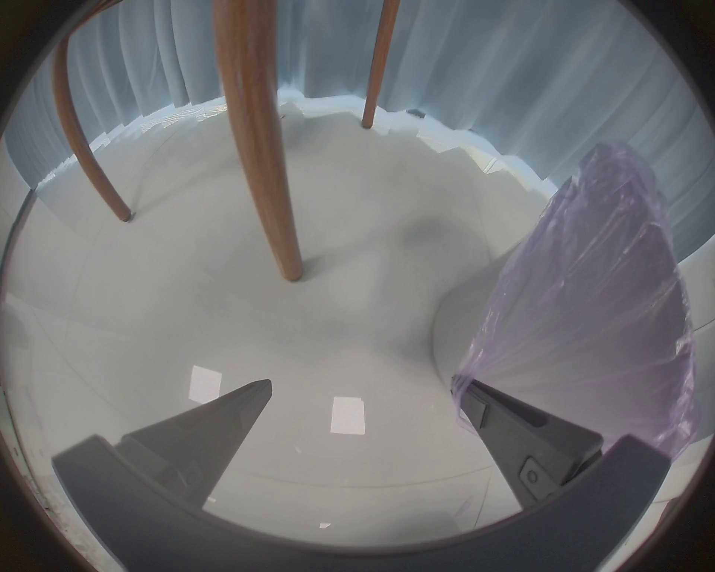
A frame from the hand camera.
Does the point at (388, 309) appear deeper in the image than the point at (302, 206)?
no
whats closer to the camera the point at (445, 442) or the point at (261, 178)
point at (261, 178)
How far from the camera would you say the point at (217, 135) is in centimeters? Number only.
31.9
How far into the scene is the point at (492, 194), counting from the camera in centimeters? Number only.
42.4
Give me the range from the camera to the point at (319, 309). [centimeters] Number only.
23.1
I'd like to know the distance between the point at (261, 178) and the point at (445, 442). [centimeters] Number only.
34.0
How far would I have to move to get from the point at (217, 135) to the point at (319, 309) in a straight line in centimeters? Number only.
49.1
